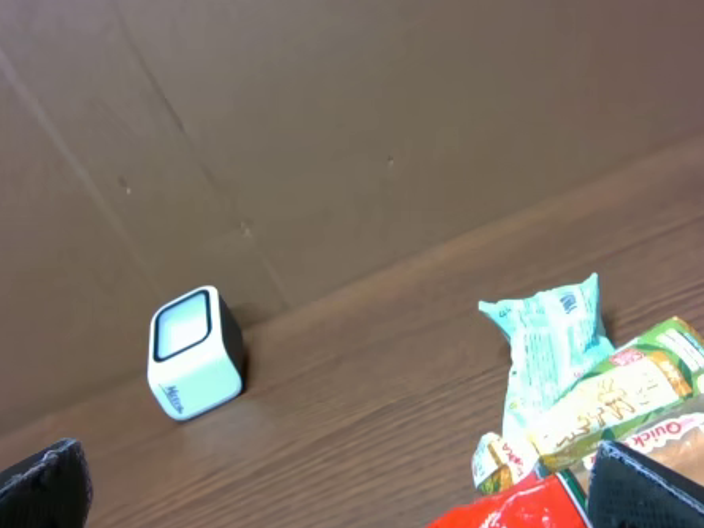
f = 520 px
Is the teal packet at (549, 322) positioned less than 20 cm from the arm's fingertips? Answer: no
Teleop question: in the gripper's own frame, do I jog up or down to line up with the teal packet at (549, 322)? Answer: down
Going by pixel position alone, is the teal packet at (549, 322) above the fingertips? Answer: yes
